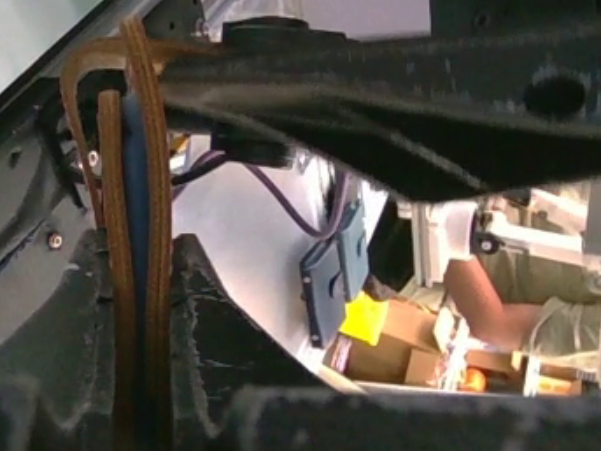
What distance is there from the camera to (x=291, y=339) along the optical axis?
0.881 metres

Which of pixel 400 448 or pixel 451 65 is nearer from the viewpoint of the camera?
pixel 400 448

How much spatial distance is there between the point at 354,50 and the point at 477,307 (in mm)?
1438

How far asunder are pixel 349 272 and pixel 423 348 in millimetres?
3035

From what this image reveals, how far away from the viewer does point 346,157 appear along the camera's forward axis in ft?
0.609

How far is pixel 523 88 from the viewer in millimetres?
137

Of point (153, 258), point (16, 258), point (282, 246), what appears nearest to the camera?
point (153, 258)

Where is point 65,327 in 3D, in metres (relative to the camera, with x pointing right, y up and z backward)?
(-0.029, -0.013, -0.092)

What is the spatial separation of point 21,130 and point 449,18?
0.950ft

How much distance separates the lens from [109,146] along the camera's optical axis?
0.362 feet

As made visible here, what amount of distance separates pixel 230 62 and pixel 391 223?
4.538ft

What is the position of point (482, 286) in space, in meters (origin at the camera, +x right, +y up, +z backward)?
(0.335, -0.112, -1.544)

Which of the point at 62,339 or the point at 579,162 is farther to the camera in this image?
the point at 579,162

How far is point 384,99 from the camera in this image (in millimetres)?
145

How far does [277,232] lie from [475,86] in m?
0.672

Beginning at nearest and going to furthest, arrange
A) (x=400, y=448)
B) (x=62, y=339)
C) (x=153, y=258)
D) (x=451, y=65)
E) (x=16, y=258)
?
1. (x=400, y=448)
2. (x=62, y=339)
3. (x=153, y=258)
4. (x=451, y=65)
5. (x=16, y=258)

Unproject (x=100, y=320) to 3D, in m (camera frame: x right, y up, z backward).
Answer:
(-0.026, -0.012, -0.096)

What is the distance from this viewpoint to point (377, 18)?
0.771 metres

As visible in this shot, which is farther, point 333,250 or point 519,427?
point 333,250

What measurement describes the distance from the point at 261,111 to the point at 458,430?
0.451 feet

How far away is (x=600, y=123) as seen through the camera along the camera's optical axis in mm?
132

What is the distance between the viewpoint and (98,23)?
469 millimetres

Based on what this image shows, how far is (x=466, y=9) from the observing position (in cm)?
18.9
